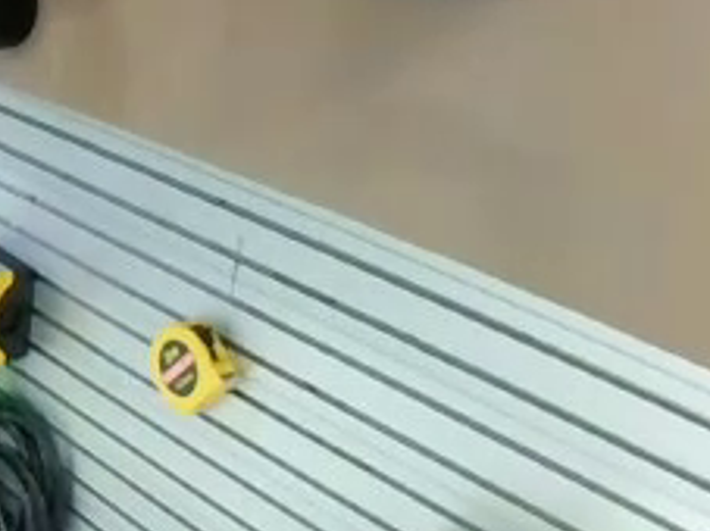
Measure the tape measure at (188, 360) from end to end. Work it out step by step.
True size ~ 6.1 cm
Opposite edges: (167, 328), (215, 401)
Size in pixels = sqrt((215 - 167)**2 + (401 - 328)**2) = 87 px
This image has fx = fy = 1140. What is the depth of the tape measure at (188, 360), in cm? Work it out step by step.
Distance = focal length * true size / size in pixels = 1140 * 6.1 / 87 = 79.9 cm
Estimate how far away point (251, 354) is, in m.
0.74
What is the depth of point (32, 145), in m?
0.86
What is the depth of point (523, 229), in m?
0.43
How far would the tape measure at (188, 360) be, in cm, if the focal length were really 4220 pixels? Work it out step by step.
Distance = focal length * true size / size in pixels = 4220 * 6.1 / 87 = 295.9 cm
